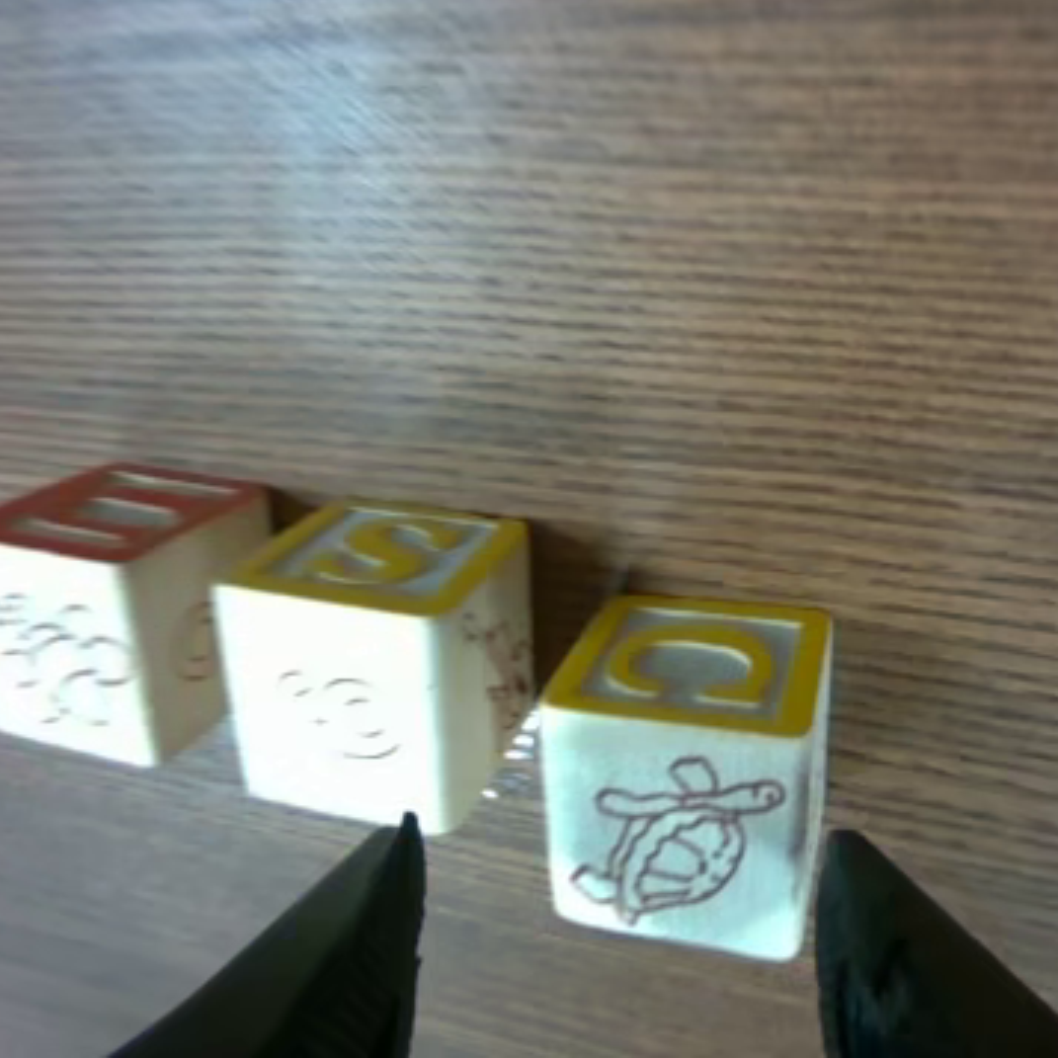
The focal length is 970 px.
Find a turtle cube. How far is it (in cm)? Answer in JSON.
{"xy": [689, 774], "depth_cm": 10.2}
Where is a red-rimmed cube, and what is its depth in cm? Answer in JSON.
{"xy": [99, 611], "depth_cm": 11.8}
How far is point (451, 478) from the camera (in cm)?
13.1
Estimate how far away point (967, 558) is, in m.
0.12
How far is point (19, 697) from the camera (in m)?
0.13
